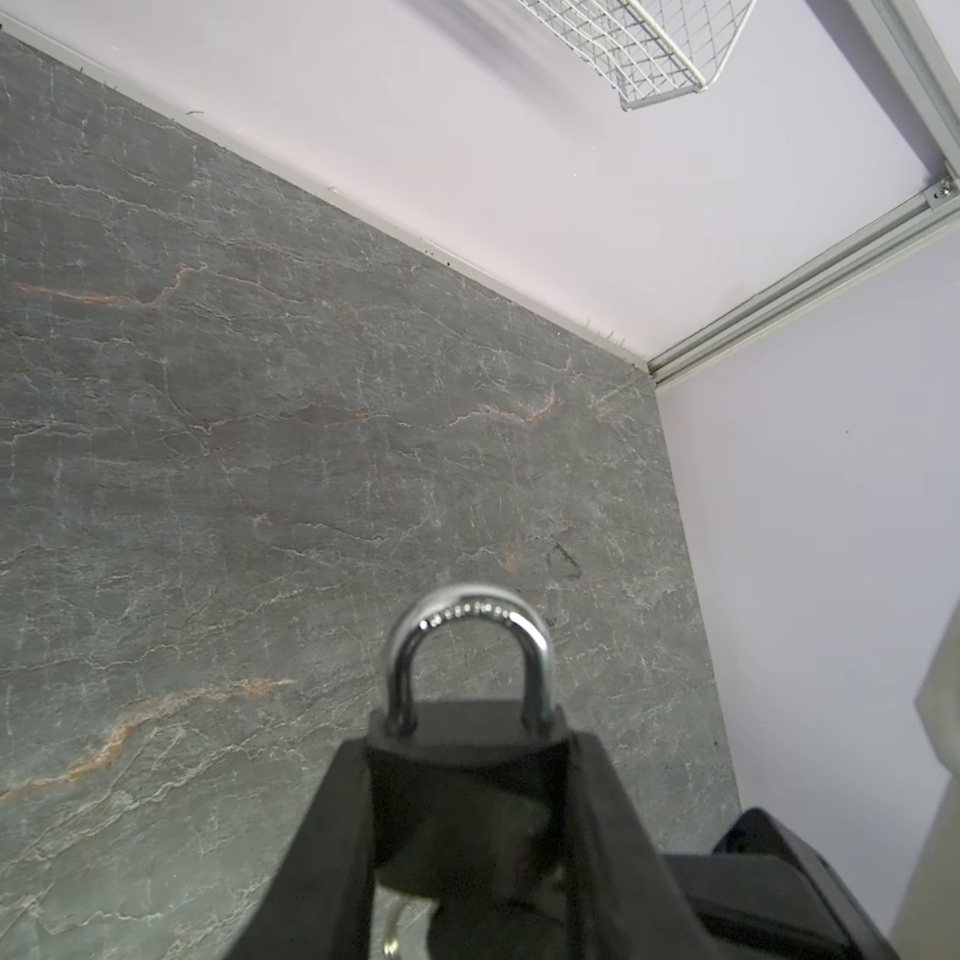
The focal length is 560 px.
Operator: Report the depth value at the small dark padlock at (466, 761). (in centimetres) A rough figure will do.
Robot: 8 cm
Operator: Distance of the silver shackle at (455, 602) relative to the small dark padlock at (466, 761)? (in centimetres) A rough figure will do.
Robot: 2 cm
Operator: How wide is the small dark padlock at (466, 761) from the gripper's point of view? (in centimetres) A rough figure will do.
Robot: 3 cm
